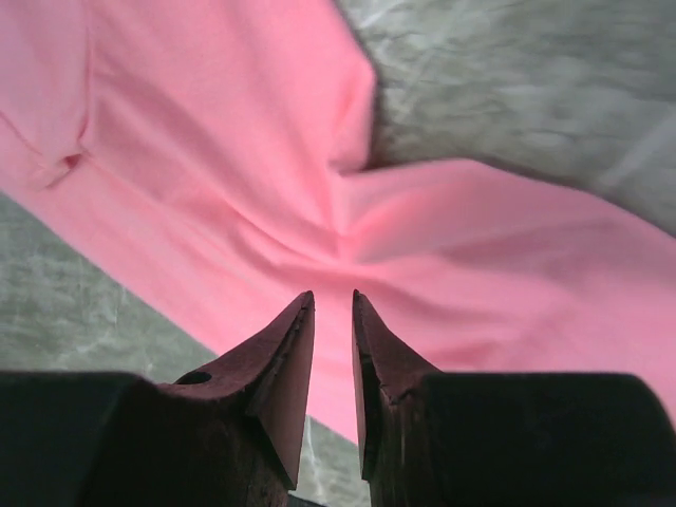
**Say how far the surface at <395, 58> is from the surface at <105, 172>. [cm] A rough figure will do.**
Roughly 15cm.

**whether the surface at <199, 300> is farther from the viewer than the surface at <262, 152>
Reply YES or NO.**
YES.

**For the surface at <395, 58> and the surface at <166, 97>, whose distance to the camera is larger?**
The surface at <166, 97>.

**What distance separates the surface at <480, 111> from the camera? [cm] A rough figure will do.**
Roughly 15cm.

